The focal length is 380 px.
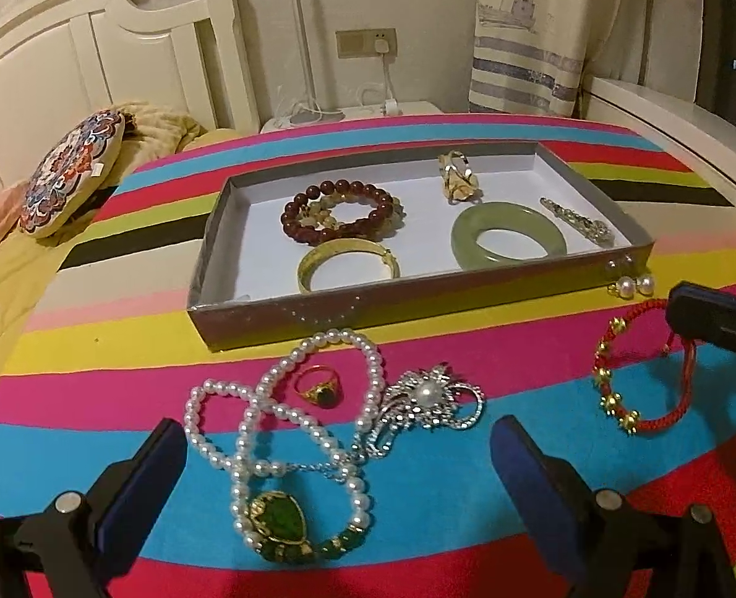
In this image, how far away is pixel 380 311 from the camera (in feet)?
0.653

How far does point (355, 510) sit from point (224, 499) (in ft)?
0.188

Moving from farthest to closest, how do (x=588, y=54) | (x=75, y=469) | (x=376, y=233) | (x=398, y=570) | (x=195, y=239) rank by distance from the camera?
(x=588, y=54)
(x=195, y=239)
(x=376, y=233)
(x=75, y=469)
(x=398, y=570)

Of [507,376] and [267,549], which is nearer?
[267,549]

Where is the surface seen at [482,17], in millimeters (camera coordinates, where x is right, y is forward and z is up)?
(290, 707, 681)

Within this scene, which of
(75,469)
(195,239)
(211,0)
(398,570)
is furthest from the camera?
(211,0)

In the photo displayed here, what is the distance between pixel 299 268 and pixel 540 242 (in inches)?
6.47

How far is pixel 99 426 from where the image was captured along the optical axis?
0.538 ft

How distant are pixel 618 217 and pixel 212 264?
0.938ft

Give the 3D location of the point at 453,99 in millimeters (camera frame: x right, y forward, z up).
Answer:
(278, 1076, 633)

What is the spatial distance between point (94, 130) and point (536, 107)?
1.041 meters

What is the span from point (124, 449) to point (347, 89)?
1.129 metres

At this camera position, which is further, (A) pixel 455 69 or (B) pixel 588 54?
(A) pixel 455 69

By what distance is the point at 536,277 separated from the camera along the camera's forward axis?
0.201 m

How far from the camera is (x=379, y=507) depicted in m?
0.136

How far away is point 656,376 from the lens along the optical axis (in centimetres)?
16.7

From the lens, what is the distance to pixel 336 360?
0.192 metres

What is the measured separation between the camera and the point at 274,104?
40.54 inches

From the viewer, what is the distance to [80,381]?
188mm

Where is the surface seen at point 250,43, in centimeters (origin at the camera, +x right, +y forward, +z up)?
(-32.3, 89.0, 74.7)

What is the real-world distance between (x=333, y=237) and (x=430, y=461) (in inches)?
6.15

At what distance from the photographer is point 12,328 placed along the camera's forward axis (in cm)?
45.6

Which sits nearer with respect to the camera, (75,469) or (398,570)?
(398,570)
